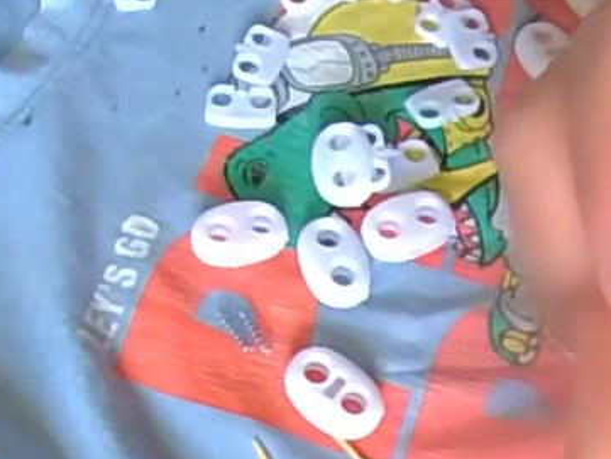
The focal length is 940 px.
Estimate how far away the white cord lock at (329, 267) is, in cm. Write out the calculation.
Opposite edges: (333, 216), (333, 308)
Actual size ≈ 2.1 cm
Size in the image = 308 - 216 = 92 px
Distance from the camera = focal length * actual size / size in the image = 940 * 2.1 / 92 = 21.5 cm
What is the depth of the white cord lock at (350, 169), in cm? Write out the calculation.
Opposite edges: (350, 122), (350, 207)
Actual size ≈ 2.1 cm
Size in the image = 207 - 122 = 85 px
Distance from the camera = focal length * actual size / size in the image = 940 * 2.1 / 85 = 23.2 cm
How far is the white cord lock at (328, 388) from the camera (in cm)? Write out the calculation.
Opposite edges: (289, 361), (377, 427)
Actual size ≈ 2.3 cm
Size in the image = sqrt((377 - 289)^2 + (427 - 361)^2) = 110 px
Distance from the camera = focal length * actual size / size in the image = 940 * 2.3 / 110 = 19.7 cm
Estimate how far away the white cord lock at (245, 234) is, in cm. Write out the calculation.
Opposite edges: (189, 235), (288, 235)
Actual size ≈ 2.3 cm
Size in the image = 288 - 189 = 99 px
Distance from the camera = focal length * actual size / size in the image = 940 * 2.3 / 99 = 21.8 cm
